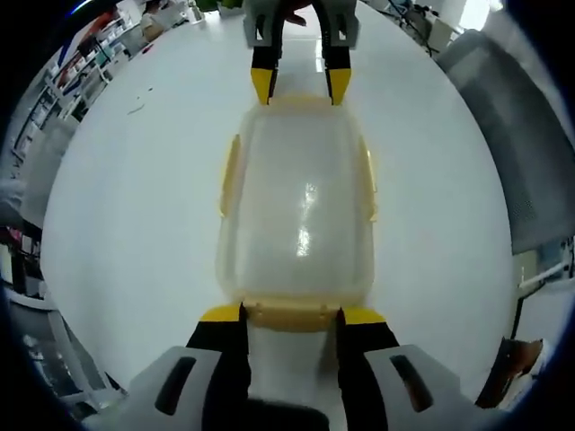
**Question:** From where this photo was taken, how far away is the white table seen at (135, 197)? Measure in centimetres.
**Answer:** about 16.4 centimetres

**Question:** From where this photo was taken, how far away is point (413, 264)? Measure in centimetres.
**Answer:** about 12.8 centimetres

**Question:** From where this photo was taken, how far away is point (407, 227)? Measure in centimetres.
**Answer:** about 13.6 centimetres

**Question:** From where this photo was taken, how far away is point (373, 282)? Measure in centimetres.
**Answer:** about 12.7 centimetres

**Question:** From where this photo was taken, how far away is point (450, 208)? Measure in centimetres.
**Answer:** about 13.7 centimetres

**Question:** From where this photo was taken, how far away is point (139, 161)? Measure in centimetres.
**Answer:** about 17.9 centimetres

